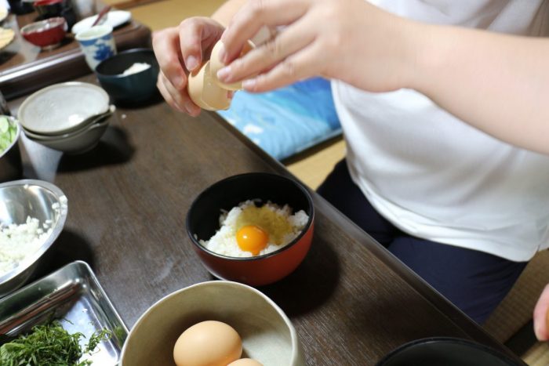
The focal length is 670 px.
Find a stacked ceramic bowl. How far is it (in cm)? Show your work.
Pixel: (67, 116)
Edge pixels: (19, 120), (114, 110)
Apparent size = √((114 - 19)² + (120 - 110)²) = 96 px
Real size ≈ 12.0 cm
Depth = focal length × real size / apparent size = 670 × 12.0 / 96 = 83.8 cm
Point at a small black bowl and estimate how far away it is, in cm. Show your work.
Pixel: (230, 199)
Edge pixels: (187, 227), (314, 224)
Apparent size = √((314 - 187)² + (227 - 224)²) = 127 px
Real size ≈ 12.3 cm
Depth = focal length × real size / apparent size = 670 × 12.3 / 127 = 64.9 cm
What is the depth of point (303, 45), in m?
0.53
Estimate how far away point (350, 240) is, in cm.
64.0
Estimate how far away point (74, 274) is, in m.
0.62
